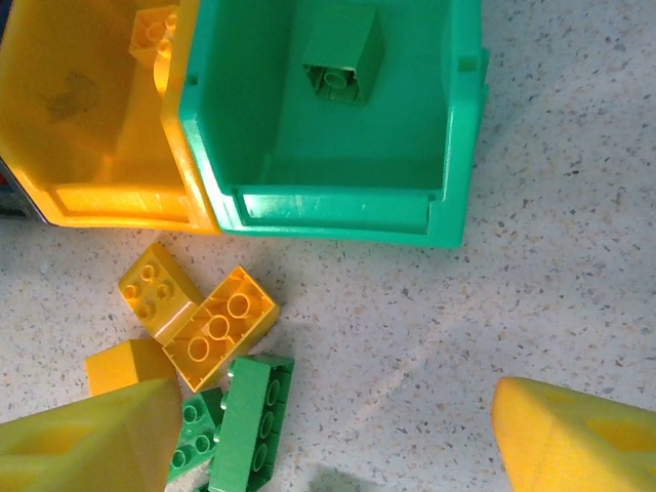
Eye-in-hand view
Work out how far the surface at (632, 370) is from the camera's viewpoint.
17.5 cm

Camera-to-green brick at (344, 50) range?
20.4 cm

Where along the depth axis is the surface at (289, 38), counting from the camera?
25.1 cm

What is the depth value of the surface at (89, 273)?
27.1 cm

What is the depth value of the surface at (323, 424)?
20.9 cm

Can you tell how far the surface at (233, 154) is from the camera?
19.5 cm

